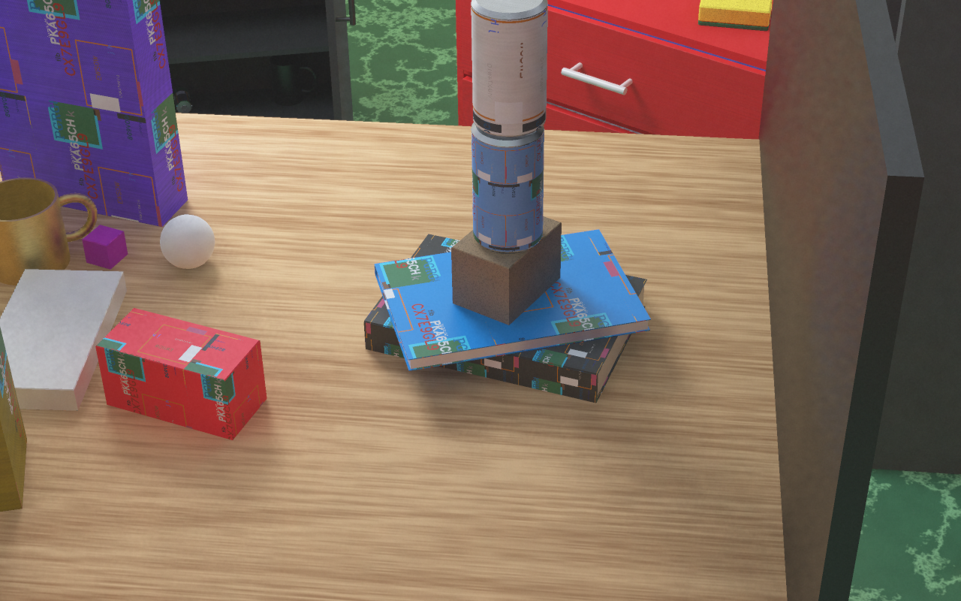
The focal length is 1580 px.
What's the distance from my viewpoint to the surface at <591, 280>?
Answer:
1.56m
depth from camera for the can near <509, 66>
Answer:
1.36m
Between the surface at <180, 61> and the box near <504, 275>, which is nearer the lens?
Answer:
the box near <504, 275>
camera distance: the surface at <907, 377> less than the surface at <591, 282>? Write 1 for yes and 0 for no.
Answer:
0
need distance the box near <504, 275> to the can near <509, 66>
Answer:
0.21m
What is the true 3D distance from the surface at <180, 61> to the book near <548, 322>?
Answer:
1.87m
